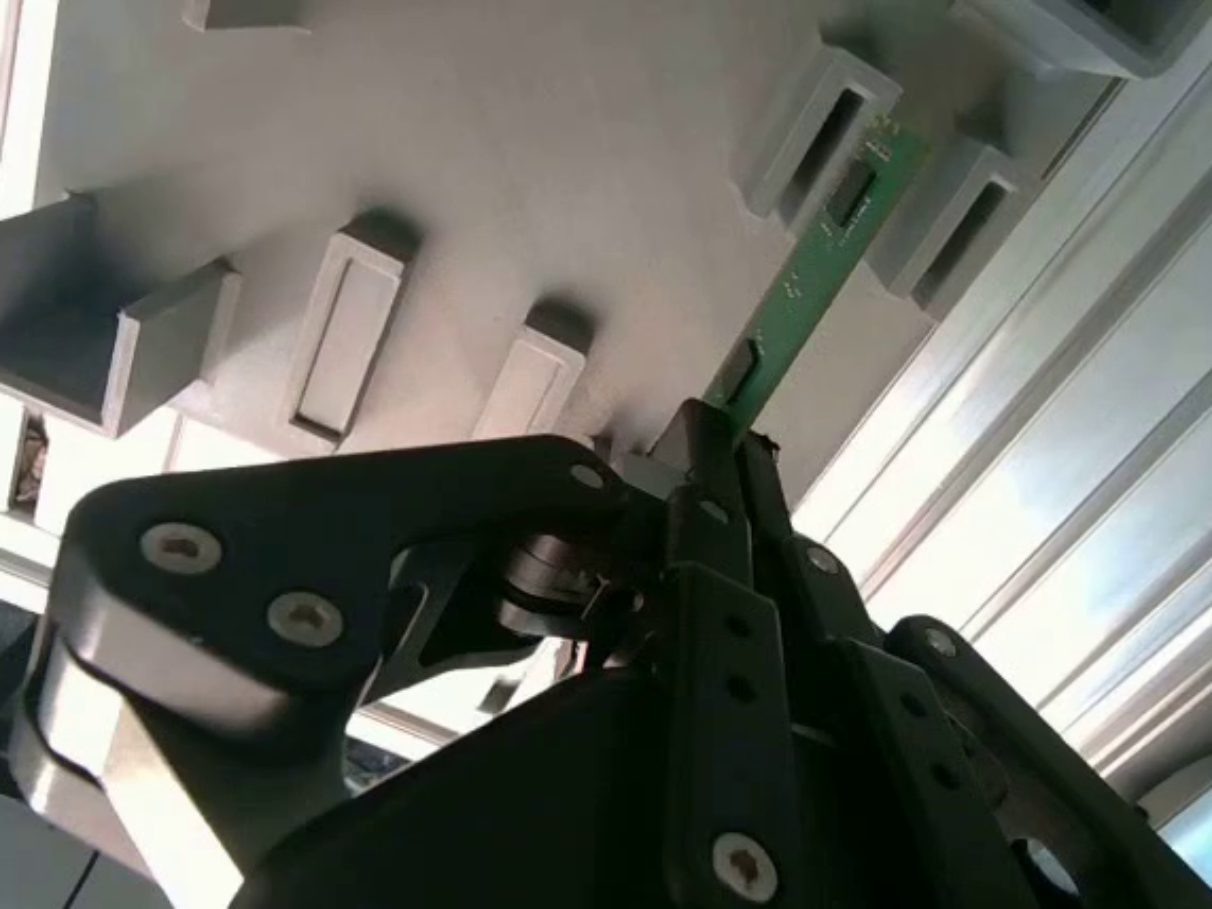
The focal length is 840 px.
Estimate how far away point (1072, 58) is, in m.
0.162
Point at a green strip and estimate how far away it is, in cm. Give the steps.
Location: (828, 249)
Opposite edges: (730, 413), (904, 131)
Size in the image = √((904 - 730)² + (413 - 131)²) = 331 px
Real size ≈ 5.9 cm
Depth = focal length · real size / size in the image = 840 · 5.9 / 331 = 15.0 cm
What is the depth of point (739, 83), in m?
0.184
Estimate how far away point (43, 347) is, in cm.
19.4
